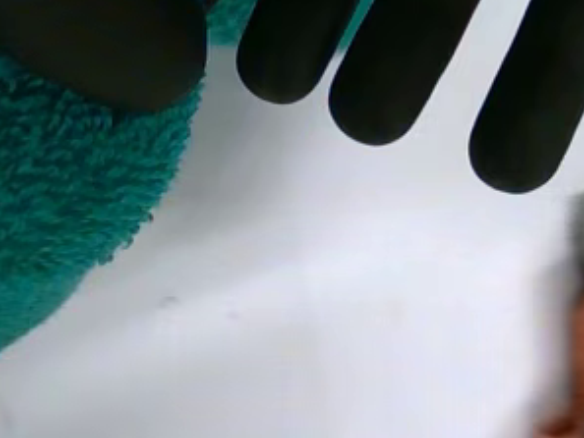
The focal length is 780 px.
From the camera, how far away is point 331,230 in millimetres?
287

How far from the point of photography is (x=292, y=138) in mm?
275

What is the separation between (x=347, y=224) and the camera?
0.957 feet

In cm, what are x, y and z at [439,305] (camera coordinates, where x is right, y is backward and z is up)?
(6.0, -32.2, -3.5)

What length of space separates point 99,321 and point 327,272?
89mm

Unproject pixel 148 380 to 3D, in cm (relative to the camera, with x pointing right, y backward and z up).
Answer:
(-4.5, -24.7, -5.1)

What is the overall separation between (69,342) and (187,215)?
5.4cm

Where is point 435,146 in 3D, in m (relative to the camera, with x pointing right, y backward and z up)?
(0.059, -0.317, 0.030)

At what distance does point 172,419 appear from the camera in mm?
253

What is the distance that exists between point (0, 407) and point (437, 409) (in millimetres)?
178

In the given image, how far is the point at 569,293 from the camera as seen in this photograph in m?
0.37

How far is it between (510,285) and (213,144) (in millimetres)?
161

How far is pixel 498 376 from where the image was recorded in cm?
34.5

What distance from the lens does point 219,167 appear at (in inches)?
10.15

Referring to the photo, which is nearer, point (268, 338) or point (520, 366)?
point (268, 338)

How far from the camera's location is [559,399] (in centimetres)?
37.0

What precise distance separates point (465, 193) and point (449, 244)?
23 mm

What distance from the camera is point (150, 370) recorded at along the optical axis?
9.73 inches

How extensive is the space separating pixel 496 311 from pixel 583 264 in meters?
0.06
